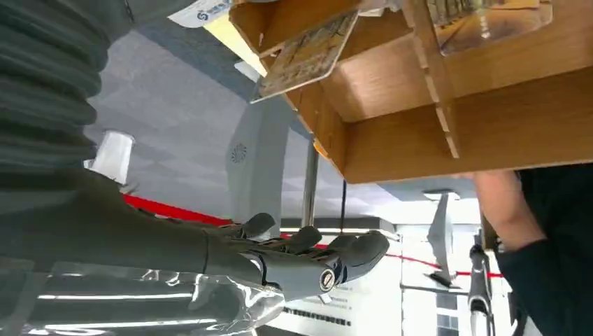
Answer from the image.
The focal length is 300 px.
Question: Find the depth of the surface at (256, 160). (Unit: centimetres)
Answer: 126.0 centimetres

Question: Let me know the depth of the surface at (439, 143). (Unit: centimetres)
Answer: 23.7 centimetres

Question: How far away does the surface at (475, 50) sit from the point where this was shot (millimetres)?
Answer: 207 millimetres

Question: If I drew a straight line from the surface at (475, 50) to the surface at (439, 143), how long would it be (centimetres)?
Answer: 6.9 centimetres

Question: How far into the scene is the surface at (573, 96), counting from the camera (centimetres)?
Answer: 19.6 centimetres

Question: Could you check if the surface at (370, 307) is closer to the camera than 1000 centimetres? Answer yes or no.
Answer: yes

